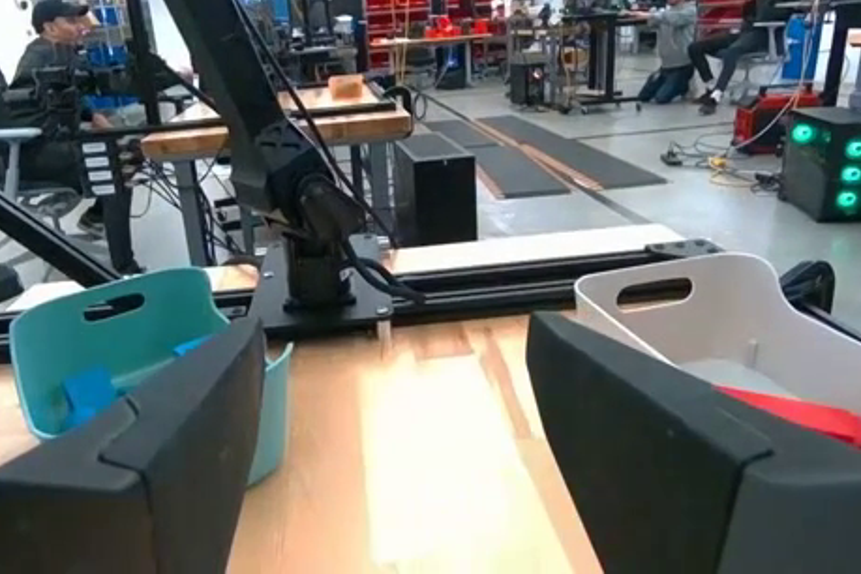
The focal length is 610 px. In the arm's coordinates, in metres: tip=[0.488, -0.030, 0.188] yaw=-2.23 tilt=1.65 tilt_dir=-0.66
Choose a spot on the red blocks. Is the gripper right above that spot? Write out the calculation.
Red blocks: pixel (858, 413)
Spot straight below the gripper: below the picture
Gap right in the picture: about 0.256 m
Gap up in the picture: about 0.192 m
Picture right, in the arm's axes = (cos(yaw), sin(yaw)) = (cos(-2.23), sin(-2.23)) = (-0.612, -0.790)
Picture up, in the arm's axes = (-sin(yaw), cos(yaw)) = (0.790, -0.612)
Move = gap right * picture right + gap up * picture up = 0.256 * (-0.612, -0.790) + 0.192 * (0.790, -0.612) = (-0.005, -0.320) m
Target = tip + move = (0.488, -0.030) + (-0.005, -0.320) = (0.483, -0.350) m
Length of the move = sqrt((-0.005)^2 + (-0.320)^2) = 0.320 m
Lined up (within 0.02 m)? 0.320 >= 0.02, so no
